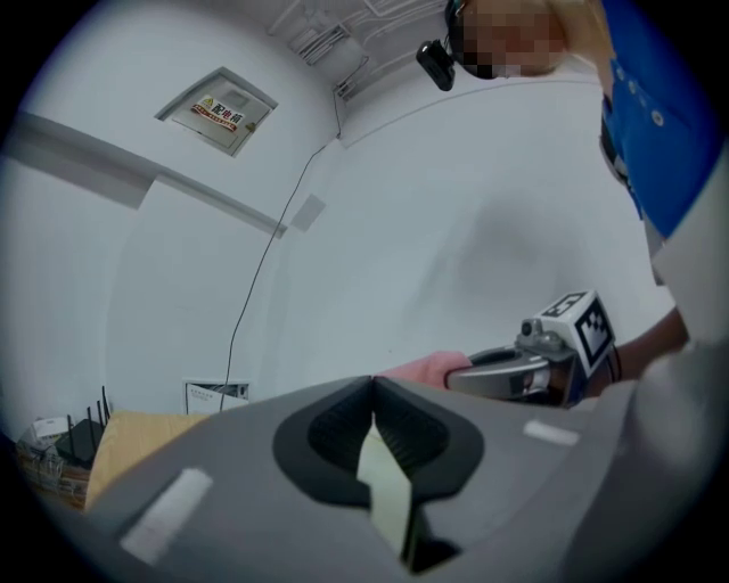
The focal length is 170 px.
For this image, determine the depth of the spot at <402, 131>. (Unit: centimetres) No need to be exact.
~66 cm
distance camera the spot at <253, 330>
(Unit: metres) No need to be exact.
~0.69 m
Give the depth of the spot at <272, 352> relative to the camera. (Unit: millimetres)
~742 mm
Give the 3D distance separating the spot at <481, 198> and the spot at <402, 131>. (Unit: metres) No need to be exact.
~0.61 m
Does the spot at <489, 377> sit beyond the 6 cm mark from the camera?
yes
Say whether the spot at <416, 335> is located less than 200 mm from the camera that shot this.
no
